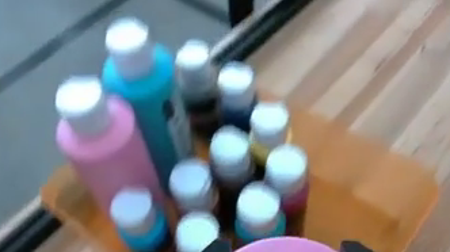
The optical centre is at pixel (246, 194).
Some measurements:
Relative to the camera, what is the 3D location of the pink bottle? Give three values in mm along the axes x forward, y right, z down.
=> (263, -87, -32)
